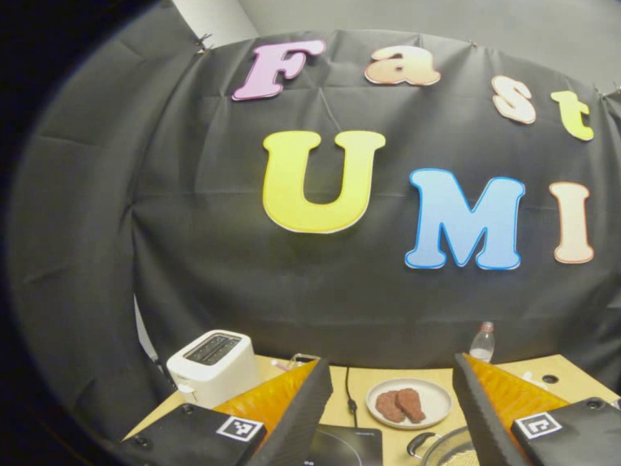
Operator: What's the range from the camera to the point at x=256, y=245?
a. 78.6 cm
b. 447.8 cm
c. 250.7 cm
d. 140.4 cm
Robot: a. 78.6 cm
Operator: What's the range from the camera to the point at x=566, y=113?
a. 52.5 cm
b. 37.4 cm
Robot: a. 52.5 cm
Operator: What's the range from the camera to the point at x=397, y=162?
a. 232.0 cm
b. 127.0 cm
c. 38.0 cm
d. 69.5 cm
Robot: d. 69.5 cm
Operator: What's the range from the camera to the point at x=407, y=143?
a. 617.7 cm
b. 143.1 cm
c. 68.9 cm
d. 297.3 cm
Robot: c. 68.9 cm
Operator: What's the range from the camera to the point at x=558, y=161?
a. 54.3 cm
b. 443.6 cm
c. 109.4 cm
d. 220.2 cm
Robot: a. 54.3 cm
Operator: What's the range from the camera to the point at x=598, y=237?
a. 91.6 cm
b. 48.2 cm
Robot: b. 48.2 cm
